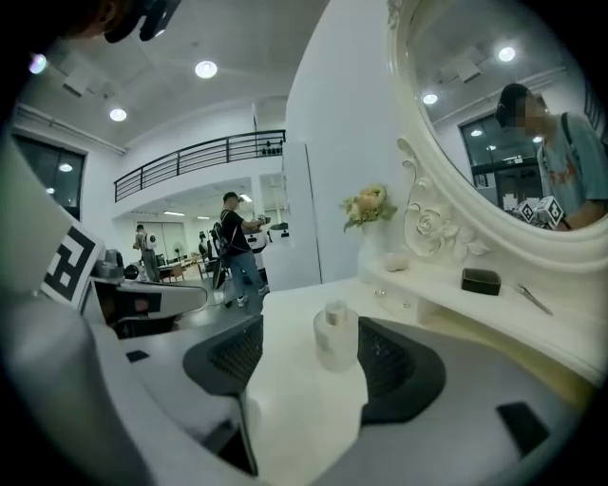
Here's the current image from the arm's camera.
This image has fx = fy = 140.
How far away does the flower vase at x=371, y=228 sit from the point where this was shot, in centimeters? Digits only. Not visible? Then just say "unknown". 42.7
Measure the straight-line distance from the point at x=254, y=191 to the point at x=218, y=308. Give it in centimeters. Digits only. 260.7
